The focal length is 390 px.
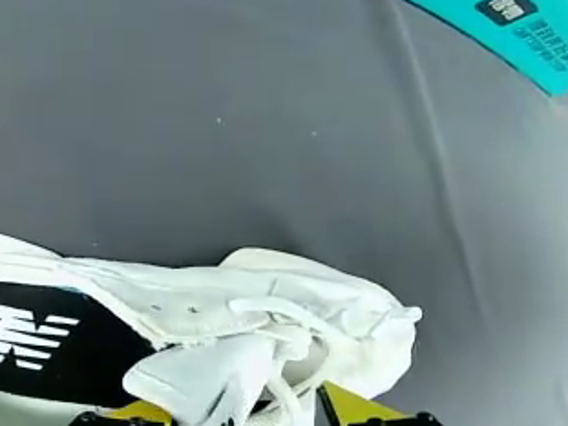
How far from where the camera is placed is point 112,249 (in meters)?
0.193

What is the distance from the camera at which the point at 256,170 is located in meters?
0.236

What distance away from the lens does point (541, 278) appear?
408mm

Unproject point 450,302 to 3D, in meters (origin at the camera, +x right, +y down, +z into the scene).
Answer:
(0.149, 0.077, 0.312)

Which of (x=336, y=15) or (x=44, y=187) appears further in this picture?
(x=336, y=15)

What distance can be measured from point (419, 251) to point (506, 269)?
0.495 feet

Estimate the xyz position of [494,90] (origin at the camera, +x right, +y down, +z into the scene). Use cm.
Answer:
(24.5, -14.6, 38.4)

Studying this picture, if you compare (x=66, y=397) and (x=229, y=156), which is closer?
(x=66, y=397)

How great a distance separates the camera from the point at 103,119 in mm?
196

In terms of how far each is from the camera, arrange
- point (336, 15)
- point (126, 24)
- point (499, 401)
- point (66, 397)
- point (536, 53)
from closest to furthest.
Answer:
1. point (66, 397)
2. point (126, 24)
3. point (336, 15)
4. point (499, 401)
5. point (536, 53)

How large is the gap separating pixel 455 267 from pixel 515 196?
14.7cm

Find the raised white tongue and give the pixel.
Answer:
(216,399)

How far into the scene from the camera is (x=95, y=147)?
0.193m

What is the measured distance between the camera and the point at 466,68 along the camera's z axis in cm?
36.0

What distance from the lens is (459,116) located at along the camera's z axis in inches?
13.41

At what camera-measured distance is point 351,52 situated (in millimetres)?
283

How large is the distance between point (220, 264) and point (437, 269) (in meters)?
0.190

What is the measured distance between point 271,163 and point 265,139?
0.016 m
